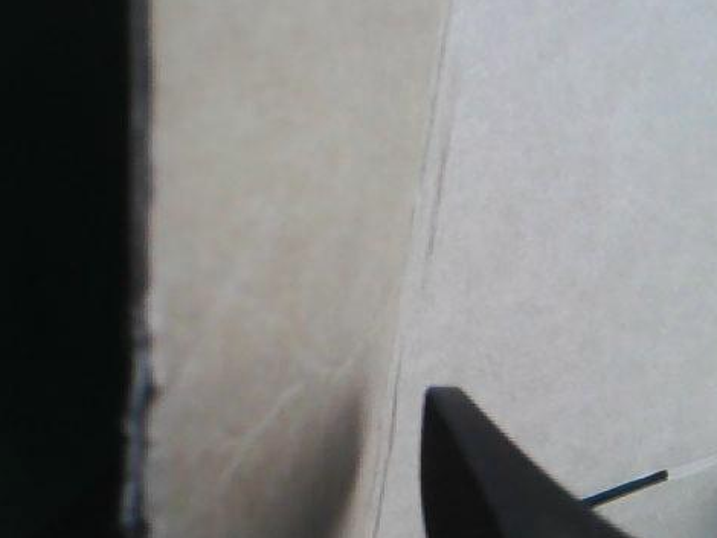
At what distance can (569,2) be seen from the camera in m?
0.165

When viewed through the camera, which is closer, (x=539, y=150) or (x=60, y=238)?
(x=60, y=238)

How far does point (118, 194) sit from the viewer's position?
110mm

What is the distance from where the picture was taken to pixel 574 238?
19.3cm

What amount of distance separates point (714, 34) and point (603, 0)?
42 millimetres

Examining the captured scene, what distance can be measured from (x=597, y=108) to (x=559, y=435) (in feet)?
0.310

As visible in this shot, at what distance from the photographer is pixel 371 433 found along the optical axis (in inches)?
6.97

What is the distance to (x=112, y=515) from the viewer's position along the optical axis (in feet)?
0.267

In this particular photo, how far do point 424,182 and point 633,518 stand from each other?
0.163m

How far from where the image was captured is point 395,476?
19.0 centimetres

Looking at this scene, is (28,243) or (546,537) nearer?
(546,537)

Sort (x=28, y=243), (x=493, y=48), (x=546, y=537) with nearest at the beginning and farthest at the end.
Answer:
(x=546, y=537)
(x=28, y=243)
(x=493, y=48)

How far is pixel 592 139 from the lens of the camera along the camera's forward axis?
18.3cm

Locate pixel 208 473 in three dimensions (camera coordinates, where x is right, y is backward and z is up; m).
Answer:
(-0.015, -0.078, -0.021)

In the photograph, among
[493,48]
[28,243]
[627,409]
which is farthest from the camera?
[627,409]

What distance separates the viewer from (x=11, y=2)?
96 mm

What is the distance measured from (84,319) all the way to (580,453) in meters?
0.165

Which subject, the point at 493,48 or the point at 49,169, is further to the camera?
the point at 493,48

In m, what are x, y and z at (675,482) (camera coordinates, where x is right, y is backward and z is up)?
(0.107, -0.269, -0.073)

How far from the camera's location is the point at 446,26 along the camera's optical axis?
147 millimetres

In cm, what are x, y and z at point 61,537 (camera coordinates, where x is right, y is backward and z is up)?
(-3.0, -7.7, -2.8)

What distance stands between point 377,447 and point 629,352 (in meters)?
0.087

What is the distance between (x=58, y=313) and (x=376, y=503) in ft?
0.336
